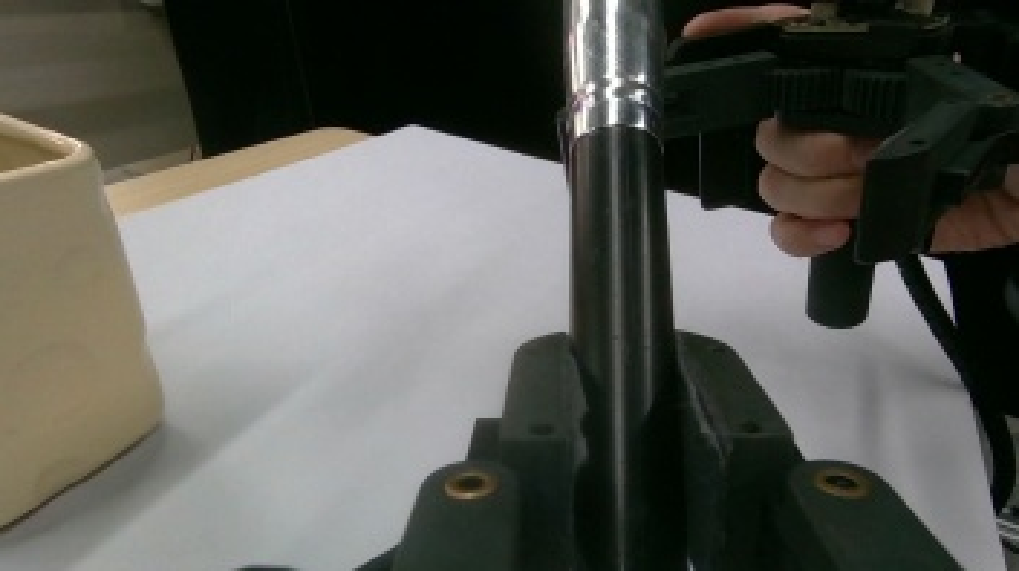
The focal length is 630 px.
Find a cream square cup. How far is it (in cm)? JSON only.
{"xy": [56, 399], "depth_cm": 19.2}
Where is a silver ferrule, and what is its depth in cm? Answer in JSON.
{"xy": [616, 36], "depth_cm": 9.5}
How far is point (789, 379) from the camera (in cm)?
32.8
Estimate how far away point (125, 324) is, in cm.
20.7
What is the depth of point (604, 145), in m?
0.089
